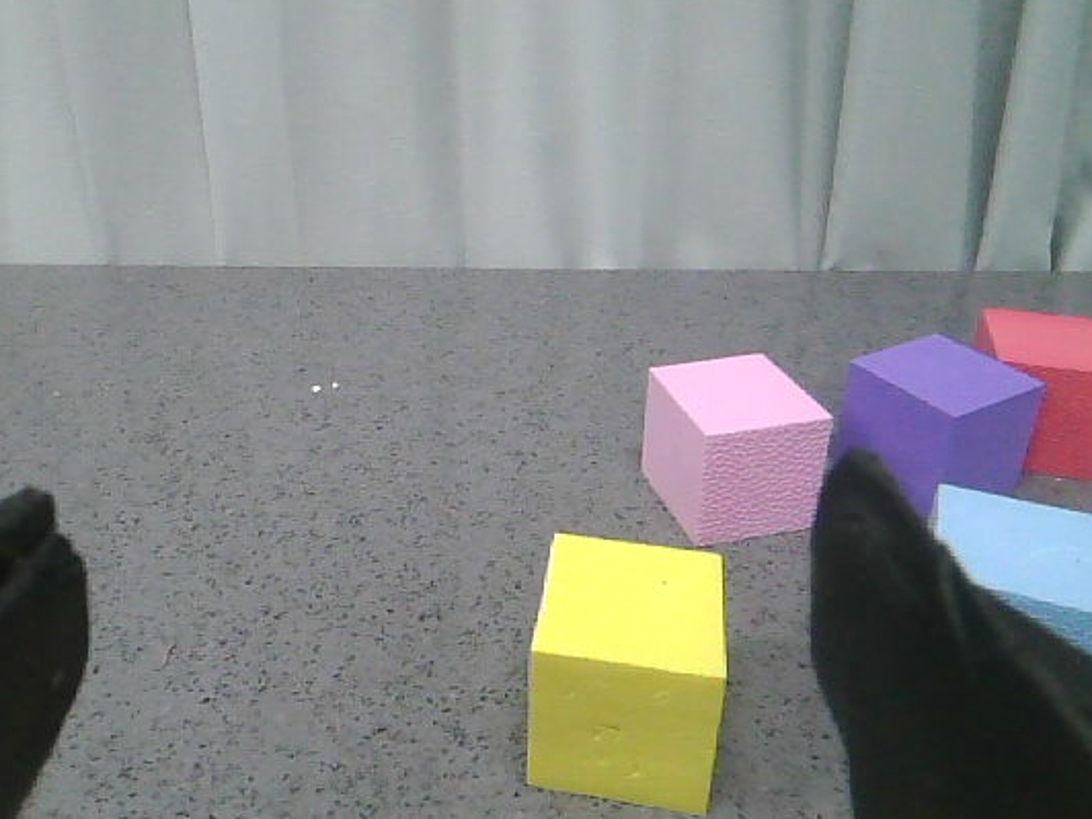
Estimate depth: the yellow cube. Use centimeters. Use a full sentence.
From where the picture was taken, the yellow cube is about 31.2 cm away.
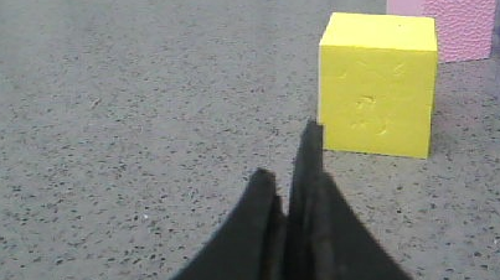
Estimate depth: the yellow cube. Use centimeters. Use a full sentence.
From where the picture was taken, the yellow cube is about 31.7 cm away.
